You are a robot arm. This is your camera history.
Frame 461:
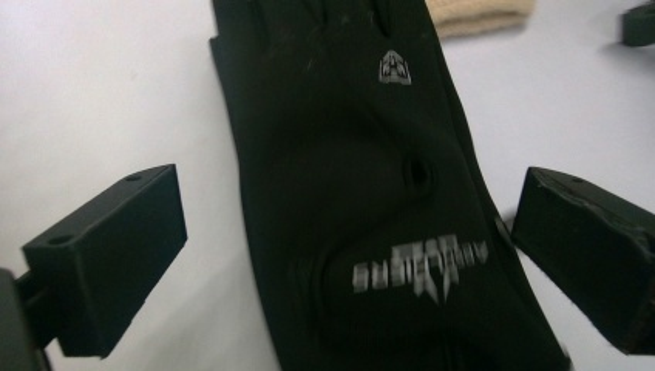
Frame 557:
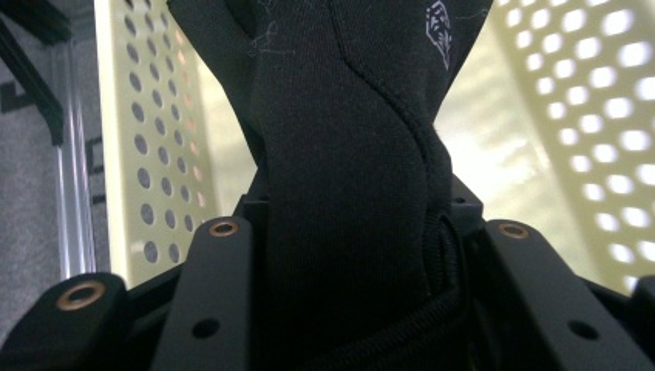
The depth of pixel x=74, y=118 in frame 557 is 89.1 cm.
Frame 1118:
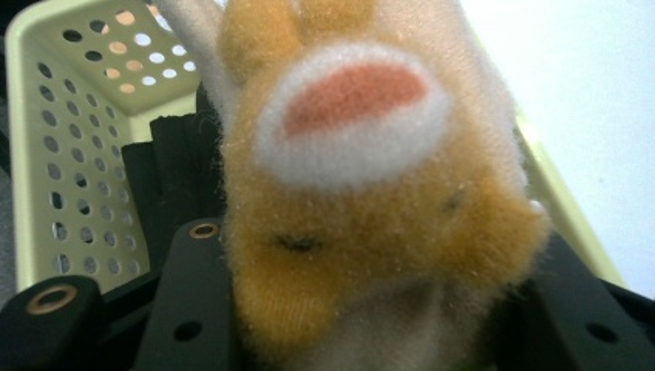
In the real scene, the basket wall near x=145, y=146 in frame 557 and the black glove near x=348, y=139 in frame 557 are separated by 10.7 cm, point to point.
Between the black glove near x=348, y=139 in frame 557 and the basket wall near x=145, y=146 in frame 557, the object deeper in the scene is the basket wall.
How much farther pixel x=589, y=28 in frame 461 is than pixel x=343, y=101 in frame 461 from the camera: 7.7 cm.
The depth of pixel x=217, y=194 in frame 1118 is 17.9 cm.
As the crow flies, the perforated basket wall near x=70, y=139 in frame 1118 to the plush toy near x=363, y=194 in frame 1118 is 18.5 cm.
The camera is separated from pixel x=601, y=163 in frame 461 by 16.1 cm.
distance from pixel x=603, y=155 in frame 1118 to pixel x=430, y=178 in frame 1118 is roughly 22.4 cm
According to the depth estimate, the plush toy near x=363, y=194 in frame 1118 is 5.3 cm from the camera.
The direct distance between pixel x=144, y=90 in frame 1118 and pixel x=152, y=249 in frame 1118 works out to 11.0 cm.
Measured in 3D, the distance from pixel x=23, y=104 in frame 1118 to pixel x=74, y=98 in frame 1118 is 3.6 cm.
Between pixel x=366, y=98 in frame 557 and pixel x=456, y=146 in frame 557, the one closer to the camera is pixel x=366, y=98 in frame 557.
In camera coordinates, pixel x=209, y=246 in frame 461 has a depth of 13.8 cm.
